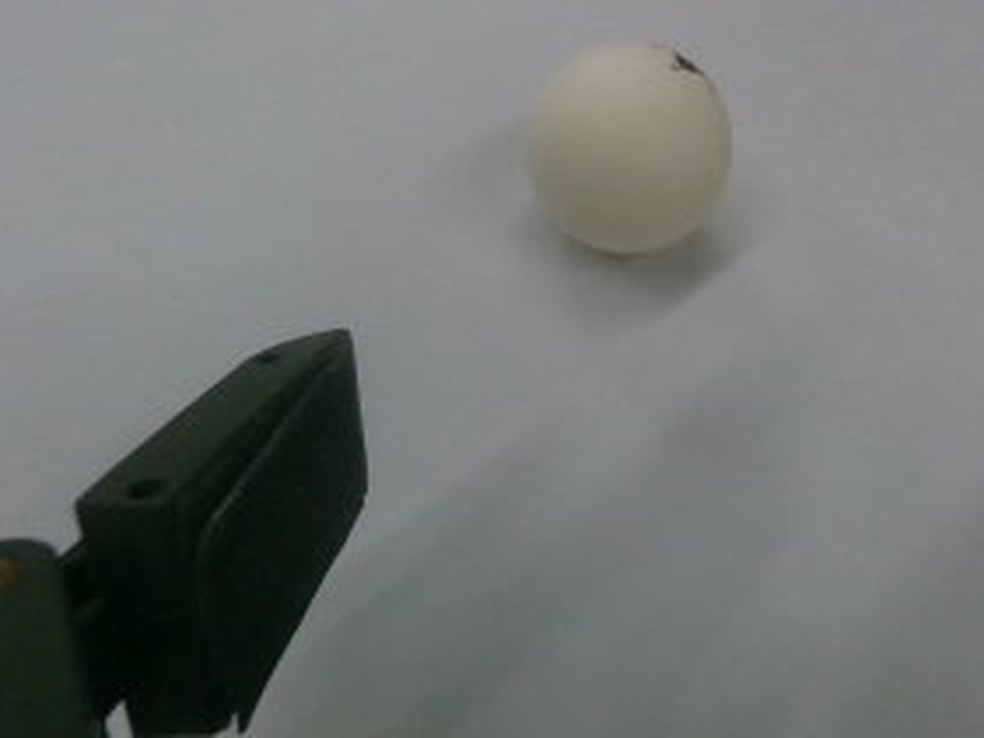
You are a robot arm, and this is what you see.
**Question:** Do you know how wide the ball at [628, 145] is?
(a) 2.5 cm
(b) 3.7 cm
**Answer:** (b)

